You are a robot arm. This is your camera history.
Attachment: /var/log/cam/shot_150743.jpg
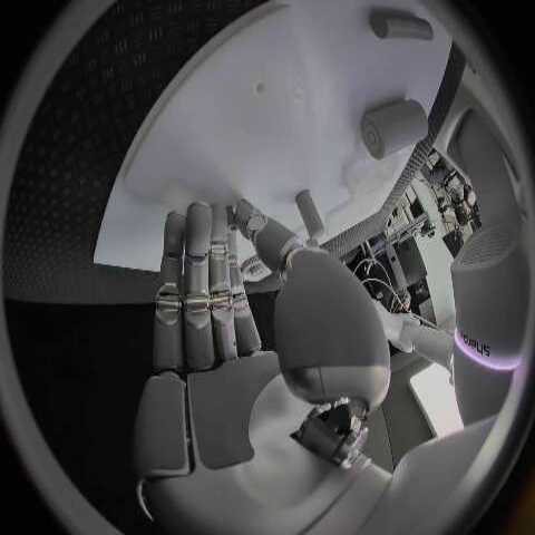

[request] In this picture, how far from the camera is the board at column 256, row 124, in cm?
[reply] 7.3 centimeters.
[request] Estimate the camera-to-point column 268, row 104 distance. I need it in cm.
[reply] 6.5 centimeters.
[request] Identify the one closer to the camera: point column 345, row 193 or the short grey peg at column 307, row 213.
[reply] The short grey peg at column 307, row 213.
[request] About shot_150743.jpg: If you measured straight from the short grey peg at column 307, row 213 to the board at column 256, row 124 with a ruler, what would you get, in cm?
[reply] 7.7 centimeters.
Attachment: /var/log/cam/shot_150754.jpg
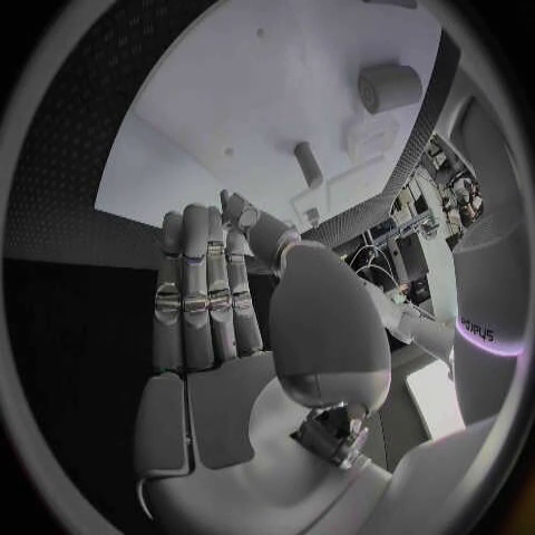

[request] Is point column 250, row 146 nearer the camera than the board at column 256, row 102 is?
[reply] No.
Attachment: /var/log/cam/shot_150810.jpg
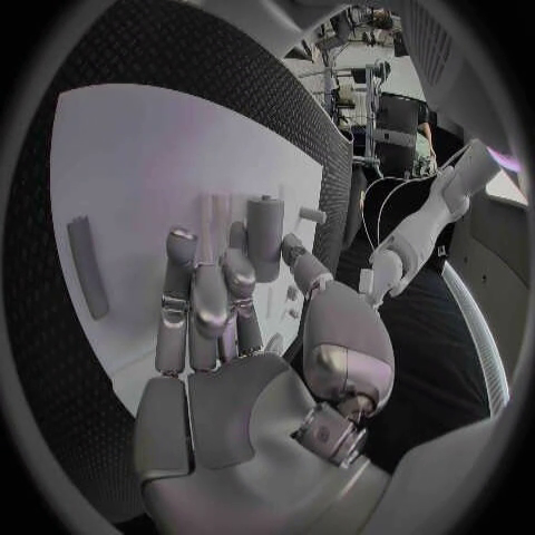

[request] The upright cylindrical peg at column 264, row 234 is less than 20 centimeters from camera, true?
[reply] Yes.
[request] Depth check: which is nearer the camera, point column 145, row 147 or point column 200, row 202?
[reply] Point column 145, row 147.
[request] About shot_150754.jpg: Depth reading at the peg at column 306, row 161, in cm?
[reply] 12.4 centimeters.
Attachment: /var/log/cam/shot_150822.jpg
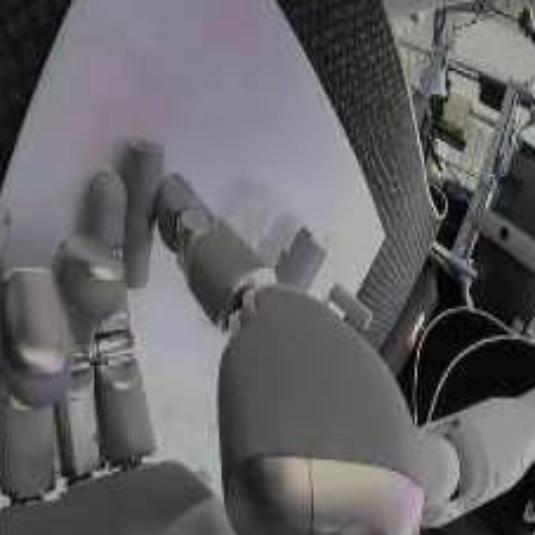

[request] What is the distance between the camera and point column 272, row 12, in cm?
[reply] 13.9 centimeters.
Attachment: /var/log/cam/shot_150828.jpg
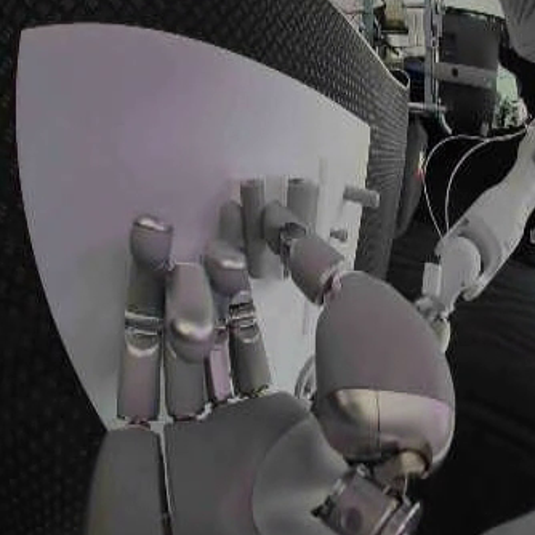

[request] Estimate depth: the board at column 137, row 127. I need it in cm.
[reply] 8.3 centimeters.
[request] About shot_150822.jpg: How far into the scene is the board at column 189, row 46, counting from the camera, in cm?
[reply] 11.4 centimeters.
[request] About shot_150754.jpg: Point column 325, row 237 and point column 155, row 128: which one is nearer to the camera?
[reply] Point column 155, row 128.
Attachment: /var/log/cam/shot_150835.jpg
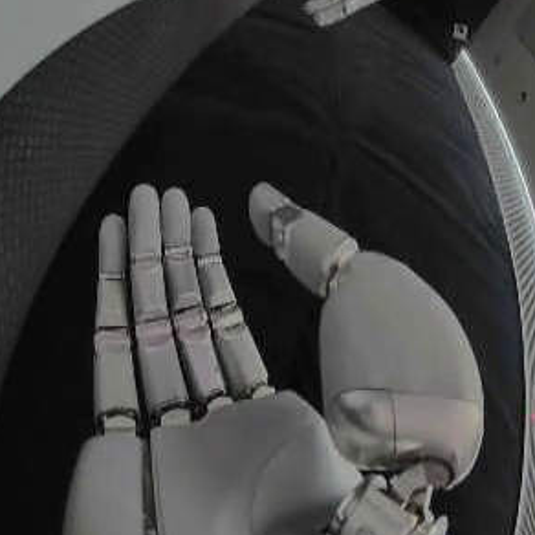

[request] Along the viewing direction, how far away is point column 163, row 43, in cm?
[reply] 24.6 centimeters.
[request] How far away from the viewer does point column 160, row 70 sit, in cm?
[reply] 27.1 centimeters.
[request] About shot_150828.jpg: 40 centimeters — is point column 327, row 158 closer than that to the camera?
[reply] Yes.
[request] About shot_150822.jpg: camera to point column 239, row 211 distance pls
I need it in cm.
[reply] 17.2 centimeters.
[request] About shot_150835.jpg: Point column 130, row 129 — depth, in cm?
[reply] 26.9 centimeters.
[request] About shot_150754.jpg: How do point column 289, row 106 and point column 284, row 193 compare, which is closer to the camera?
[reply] Point column 289, row 106.
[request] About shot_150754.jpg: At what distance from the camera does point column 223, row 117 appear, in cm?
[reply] 9.0 centimeters.
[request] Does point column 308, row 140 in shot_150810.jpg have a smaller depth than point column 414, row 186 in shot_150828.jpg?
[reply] Yes.
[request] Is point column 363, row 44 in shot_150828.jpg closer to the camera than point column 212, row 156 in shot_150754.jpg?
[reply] No.
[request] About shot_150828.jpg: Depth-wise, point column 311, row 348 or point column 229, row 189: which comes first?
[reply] Point column 229, row 189.
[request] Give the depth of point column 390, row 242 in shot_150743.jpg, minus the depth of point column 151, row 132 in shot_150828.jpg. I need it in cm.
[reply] 91.5 centimeters.
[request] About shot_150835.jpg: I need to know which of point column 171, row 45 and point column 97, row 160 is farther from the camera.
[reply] Point column 171, row 45.
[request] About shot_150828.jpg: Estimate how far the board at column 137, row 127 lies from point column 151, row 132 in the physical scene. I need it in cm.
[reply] 0.8 centimeters.
